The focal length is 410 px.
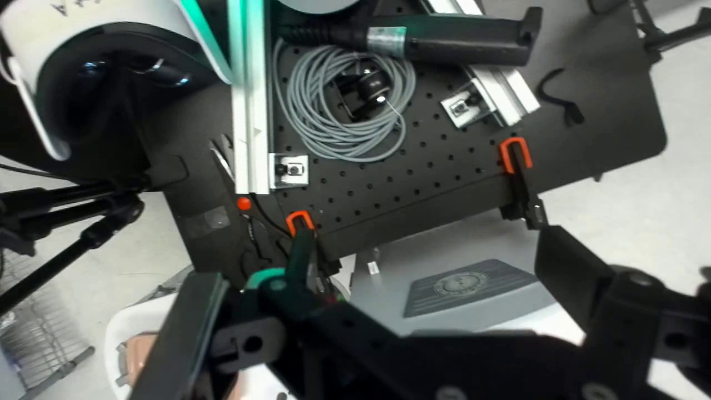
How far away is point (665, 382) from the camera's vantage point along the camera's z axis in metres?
1.282

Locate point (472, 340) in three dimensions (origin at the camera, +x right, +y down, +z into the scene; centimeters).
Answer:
(2.8, 3.3, 9.7)

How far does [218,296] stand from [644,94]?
524 millimetres

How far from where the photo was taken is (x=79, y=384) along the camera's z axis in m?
1.373

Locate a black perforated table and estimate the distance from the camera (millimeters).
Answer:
(416, 216), 502 millimeters

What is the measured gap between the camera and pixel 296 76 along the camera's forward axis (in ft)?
1.549

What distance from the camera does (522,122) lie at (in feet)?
1.547

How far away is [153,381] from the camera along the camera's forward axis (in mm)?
81

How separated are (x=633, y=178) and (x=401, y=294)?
1.079 meters

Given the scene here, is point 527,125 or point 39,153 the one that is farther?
point 527,125

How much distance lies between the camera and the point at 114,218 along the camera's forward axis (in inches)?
18.95

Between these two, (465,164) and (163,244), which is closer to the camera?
(465,164)

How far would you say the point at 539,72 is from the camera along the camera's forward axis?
462 millimetres

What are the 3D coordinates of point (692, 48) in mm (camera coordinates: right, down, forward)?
(926, -416, 1116)

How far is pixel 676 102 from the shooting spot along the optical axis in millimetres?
1148

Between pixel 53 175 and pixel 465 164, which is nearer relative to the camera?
pixel 53 175

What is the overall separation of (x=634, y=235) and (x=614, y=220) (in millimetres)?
77

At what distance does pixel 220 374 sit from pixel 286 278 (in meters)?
0.030
